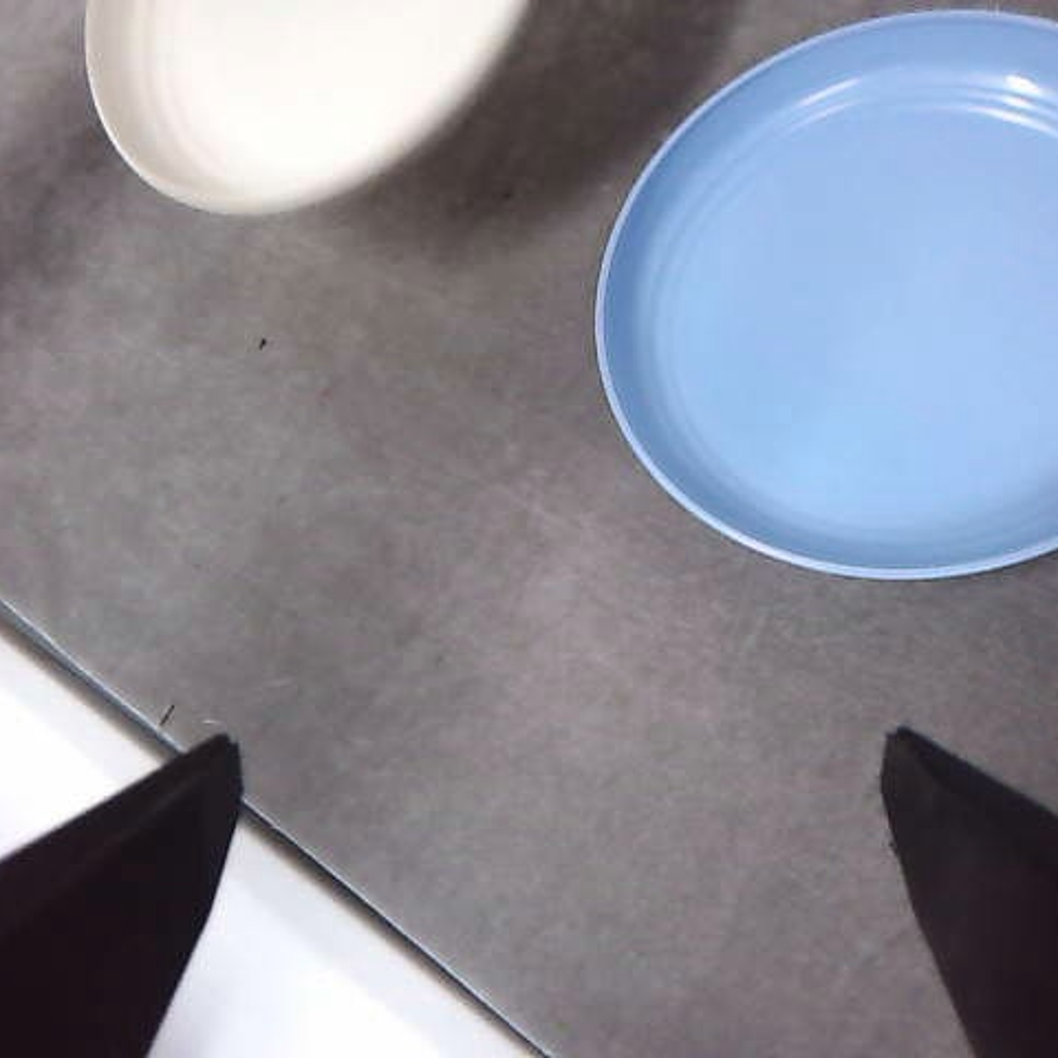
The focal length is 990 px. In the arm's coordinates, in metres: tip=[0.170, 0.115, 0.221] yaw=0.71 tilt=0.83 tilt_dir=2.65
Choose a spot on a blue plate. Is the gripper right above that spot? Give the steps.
Blue plate: pixel (931, 289)
Going straight down, the gripper lands at: (802, 865)
Offset right in the picture: about 0.059 m
Offset up in the picture: about 0.184 m
Picture right, in the arm's axes = (cos(yaw), sin(yaw)) = (cos(0.71), sin(0.71)) = (0.758, 0.652)
Picture up, in the arm's axes = (-sin(yaw), cos(yaw)) = (-0.652, 0.758)
Move = offset right * picture right + offset up * picture up = 0.059 * (0.758, 0.652) + 0.184 * (-0.652, 0.758) = (-0.075, 0.178) m
Target = tip + move = (0.170, 0.115) + (-0.075, 0.178) = (0.095, 0.293) m
Length of the move = sqrt((-0.075)^2 + 0.178^2) = 0.193 m
Lined up (within 0.02 m)? 0.193 >= 0.02, so no
